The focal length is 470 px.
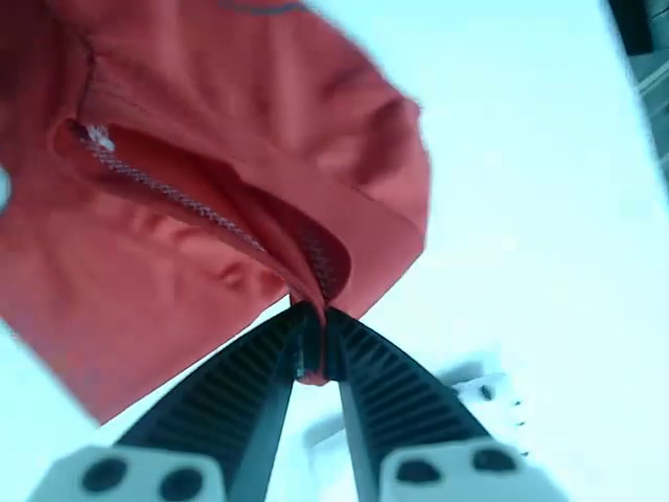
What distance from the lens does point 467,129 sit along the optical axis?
1.019 feet

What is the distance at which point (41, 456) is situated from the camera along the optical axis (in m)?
0.242

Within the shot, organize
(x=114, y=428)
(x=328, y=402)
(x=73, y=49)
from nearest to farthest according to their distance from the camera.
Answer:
(x=73, y=49) → (x=114, y=428) → (x=328, y=402)

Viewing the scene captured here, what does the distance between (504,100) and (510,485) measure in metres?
0.294

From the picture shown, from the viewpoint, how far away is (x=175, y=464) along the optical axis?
0.073 metres

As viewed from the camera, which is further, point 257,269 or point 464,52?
point 464,52

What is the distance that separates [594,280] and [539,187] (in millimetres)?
95

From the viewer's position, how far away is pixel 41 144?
20.9 centimetres

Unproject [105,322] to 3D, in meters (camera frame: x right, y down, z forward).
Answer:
(-0.110, 0.038, 0.235)

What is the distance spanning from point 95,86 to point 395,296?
203 mm

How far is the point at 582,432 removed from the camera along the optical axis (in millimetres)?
391

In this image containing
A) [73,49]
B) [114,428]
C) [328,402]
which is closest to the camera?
[73,49]

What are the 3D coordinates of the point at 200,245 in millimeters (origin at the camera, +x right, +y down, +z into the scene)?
(-65, 0, 240)

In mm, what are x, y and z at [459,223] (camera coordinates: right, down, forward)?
(87, -14, 318)

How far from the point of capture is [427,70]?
0.294 metres

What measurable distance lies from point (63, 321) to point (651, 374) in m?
0.458

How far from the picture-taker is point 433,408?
0.091 m

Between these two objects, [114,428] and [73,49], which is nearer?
[73,49]

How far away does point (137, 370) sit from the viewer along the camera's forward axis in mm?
243

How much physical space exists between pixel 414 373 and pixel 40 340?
203 mm

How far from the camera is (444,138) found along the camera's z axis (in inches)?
12.01

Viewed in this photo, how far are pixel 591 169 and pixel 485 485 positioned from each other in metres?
0.344

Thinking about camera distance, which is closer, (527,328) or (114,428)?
(114,428)
